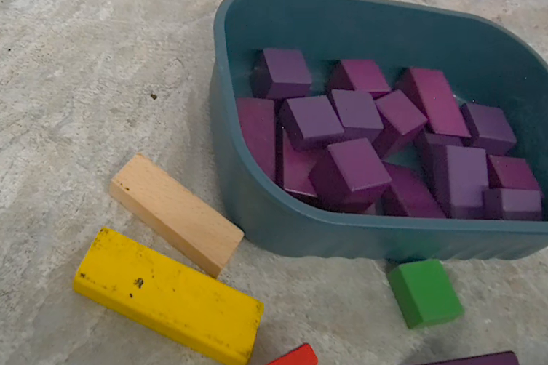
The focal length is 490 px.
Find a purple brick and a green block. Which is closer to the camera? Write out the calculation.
Purple brick: pixel (279, 73), depth ≈ 31.9 cm
Green block: pixel (420, 282), depth ≈ 27.2 cm
Depths: 27.2 < 31.9
Closer to the camera: green block
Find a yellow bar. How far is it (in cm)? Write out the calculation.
Pixel: (133, 279)
Endpoints: (85, 257), (255, 339)
Size in the image = √((255 − 85)² + (339 − 257)²) = 189 px
Actual size ≈ 8.9 cm
Distance from the camera = focal length × actual size / size in the image = 490 × 8.9 / 189 = 23.1 cm
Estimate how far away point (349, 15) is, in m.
0.34
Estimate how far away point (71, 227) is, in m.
0.26
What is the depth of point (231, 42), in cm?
32.7
